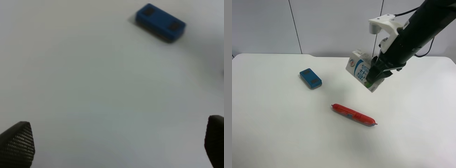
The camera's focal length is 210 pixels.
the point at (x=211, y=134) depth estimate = 4.5 inches
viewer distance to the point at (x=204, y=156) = 9.3 inches
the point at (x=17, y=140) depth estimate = 4.0 inches
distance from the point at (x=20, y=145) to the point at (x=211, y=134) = 3.9 inches
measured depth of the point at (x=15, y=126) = 4.3 inches
